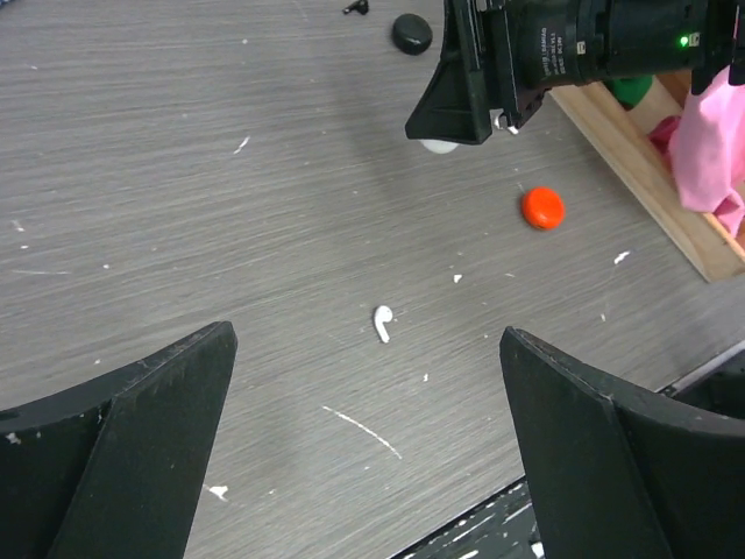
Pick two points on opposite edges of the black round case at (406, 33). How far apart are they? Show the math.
Physical size: about 4.8 cm
Edges: (391, 28), (431, 41)
Apparent size = sqrt((431 - 391)^2 + (41 - 28)^2) = 42 px
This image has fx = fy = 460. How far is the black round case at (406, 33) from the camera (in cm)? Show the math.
Depth = focal length * physical size / apparent size = 460 * 4.8 / 42 = 52.6 cm
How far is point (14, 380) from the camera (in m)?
0.30
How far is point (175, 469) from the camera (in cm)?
10.3
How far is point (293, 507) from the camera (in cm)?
33.7
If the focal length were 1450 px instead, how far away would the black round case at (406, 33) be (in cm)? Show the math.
Depth = focal length * physical size / apparent size = 1450 * 4.8 / 42 = 165.7 cm
